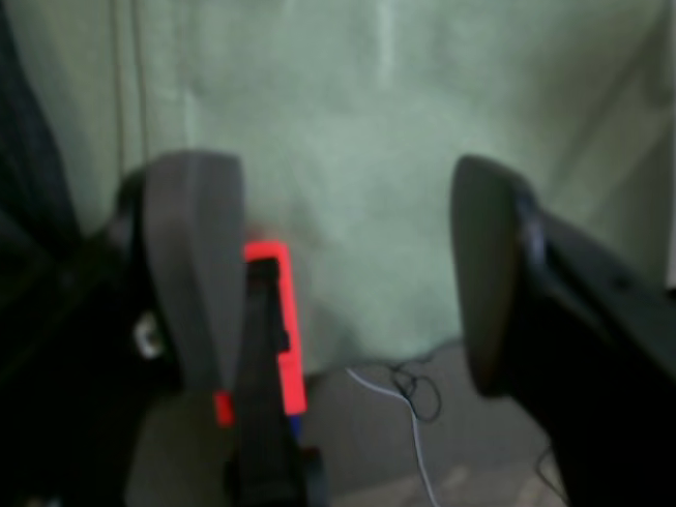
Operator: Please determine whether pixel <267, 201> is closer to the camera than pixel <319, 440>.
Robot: Yes.
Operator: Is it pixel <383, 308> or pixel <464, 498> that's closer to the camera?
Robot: Pixel <383, 308>.
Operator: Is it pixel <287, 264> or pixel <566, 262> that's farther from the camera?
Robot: Pixel <287, 264>.
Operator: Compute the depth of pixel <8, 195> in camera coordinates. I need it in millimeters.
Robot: 161mm.
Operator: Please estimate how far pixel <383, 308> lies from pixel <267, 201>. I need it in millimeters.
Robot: 50mm.
